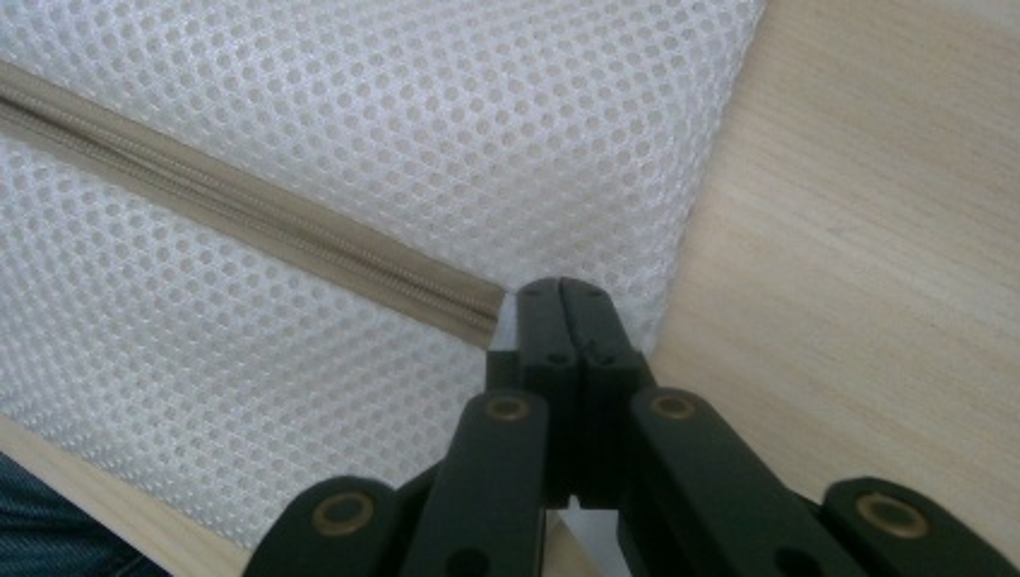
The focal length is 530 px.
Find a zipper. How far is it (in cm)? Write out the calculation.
Pixel: (313, 236)
Edges: (230, 233), (255, 179)
Size in the image = sqrt((255 - 230)^2 + (233 - 179)^2) = 60 px
Real size: about 1.6 cm
Depth = focal length * real size / size in the image = 530 * 1.6 / 60 = 14.1 cm
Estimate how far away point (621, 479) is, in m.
0.075
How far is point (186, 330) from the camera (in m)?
0.136
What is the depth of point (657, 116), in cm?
12.4
